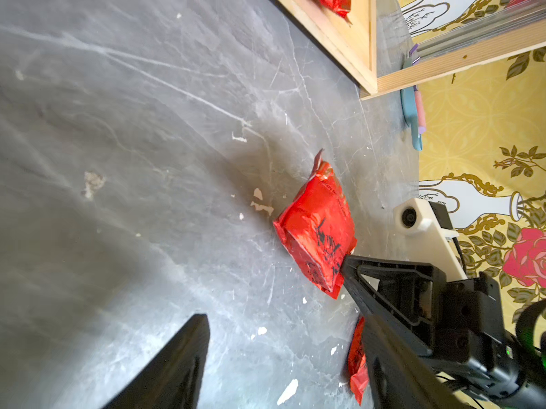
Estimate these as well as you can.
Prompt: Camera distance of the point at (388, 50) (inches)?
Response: The camera is 16.6 in from the point at (388, 50).

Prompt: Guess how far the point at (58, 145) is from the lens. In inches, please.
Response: It's 3.7 in away.

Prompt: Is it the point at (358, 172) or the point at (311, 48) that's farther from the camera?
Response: It would be the point at (358, 172).

